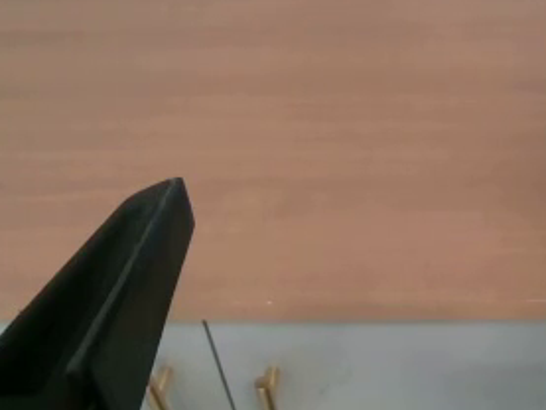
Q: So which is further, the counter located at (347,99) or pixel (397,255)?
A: The counter located at (347,99)
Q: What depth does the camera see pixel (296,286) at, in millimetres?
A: About 406 millimetres
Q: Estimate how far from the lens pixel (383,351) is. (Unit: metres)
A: About 0.434 metres
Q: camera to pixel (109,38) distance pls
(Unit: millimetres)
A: About 704 millimetres
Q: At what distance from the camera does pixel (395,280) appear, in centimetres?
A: About 40.0 centimetres
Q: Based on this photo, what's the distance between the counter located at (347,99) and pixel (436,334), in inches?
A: About 9.5 inches
